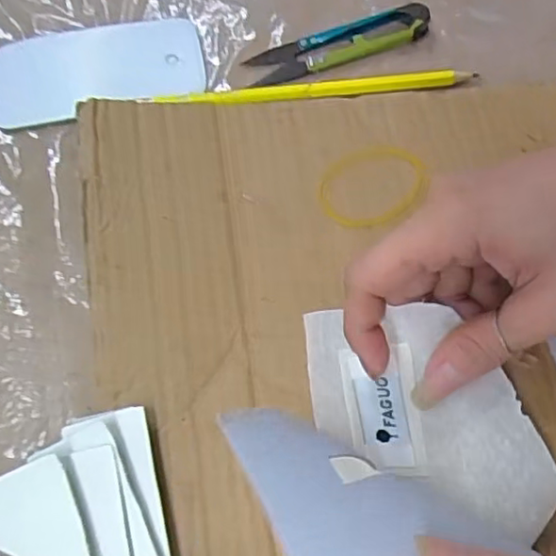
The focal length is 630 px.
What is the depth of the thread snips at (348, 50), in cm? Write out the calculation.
Opposite edges: (244, 67), (428, 7)
Actual size across the line of sight ≈ 9.7 cm
Size in pixels = √((428 − 244)² + (67 − 7)²) = 194 px
Depth = focal length × actual size / size in pixels = 630 × 9.7 / 194 = 31.5 cm
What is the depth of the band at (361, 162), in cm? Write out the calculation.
Opposite edges: (319, 185), (428, 185)
Actual size across the line of sight ≈ 5.1 cm
Size in pixels = 428 − 319 = 109 px
Depth = focal length × actual size / size in pixels = 630 × 5.1 / 109 = 29.5 cm
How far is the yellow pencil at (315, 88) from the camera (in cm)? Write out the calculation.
Opposite edges: (152, 103), (478, 74)
Actual size across the line of sight ≈ 16.0 cm
Size in pixels = √((478 − 152)² + (103 − 74)²) = 327 px
Depth = focal length × actual size / size in pixels = 630 × 16.0 / 327 = 30.8 cm
